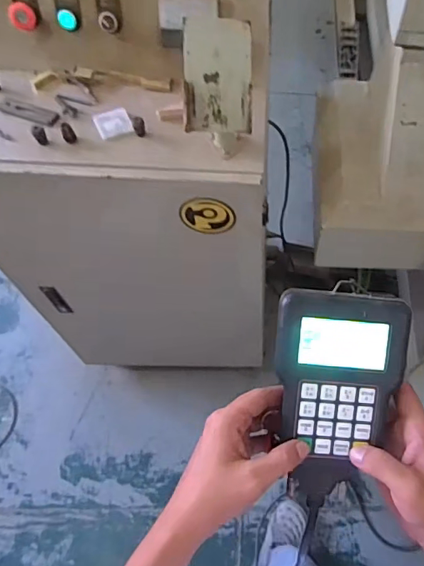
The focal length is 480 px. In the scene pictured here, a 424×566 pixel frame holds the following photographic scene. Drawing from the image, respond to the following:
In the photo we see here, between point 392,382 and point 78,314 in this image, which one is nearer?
point 392,382

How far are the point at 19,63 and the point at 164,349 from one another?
2.475 ft

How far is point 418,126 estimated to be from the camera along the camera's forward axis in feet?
2.711

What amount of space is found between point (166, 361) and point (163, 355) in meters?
0.027

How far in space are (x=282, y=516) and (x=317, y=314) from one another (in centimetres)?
113.0

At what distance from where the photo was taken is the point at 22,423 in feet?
5.289

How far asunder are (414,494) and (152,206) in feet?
3.448

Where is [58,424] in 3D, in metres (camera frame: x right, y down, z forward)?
(-0.455, 0.443, 1.592)

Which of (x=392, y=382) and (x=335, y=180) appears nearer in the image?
(x=392, y=382)

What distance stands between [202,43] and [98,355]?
896 mm

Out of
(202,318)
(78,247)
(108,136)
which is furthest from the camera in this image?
(202,318)

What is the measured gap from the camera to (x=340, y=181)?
922 millimetres

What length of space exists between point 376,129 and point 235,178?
334 millimetres

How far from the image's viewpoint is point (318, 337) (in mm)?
380

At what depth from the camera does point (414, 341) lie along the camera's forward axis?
4.207 feet

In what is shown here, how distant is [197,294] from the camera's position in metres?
1.362

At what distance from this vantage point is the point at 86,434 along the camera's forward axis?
155.7 cm

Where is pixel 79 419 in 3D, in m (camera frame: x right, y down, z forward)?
(-0.392, 0.432, 1.587)

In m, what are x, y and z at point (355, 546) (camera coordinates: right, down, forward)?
(0.415, 0.757, 1.292)

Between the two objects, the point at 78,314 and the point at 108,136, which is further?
the point at 78,314

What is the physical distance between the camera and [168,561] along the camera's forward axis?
36.2cm

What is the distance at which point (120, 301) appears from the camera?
4.323ft

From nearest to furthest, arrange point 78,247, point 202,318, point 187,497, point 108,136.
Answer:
1. point 187,497
2. point 108,136
3. point 78,247
4. point 202,318
